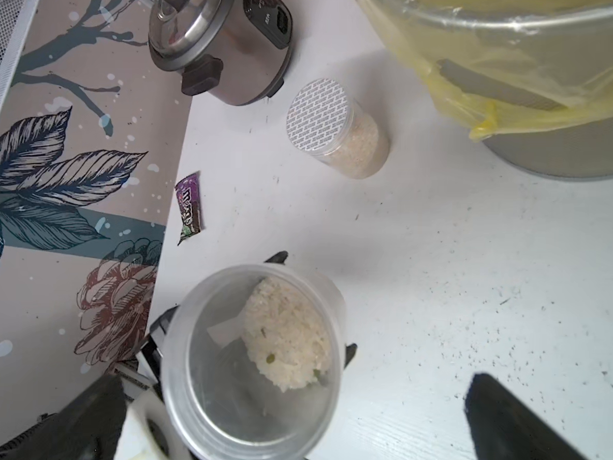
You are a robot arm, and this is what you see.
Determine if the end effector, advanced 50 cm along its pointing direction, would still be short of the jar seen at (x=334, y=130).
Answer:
no
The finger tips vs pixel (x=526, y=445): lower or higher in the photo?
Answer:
higher
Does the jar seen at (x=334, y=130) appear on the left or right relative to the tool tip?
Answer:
right
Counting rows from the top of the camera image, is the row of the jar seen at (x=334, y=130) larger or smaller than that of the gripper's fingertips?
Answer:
smaller
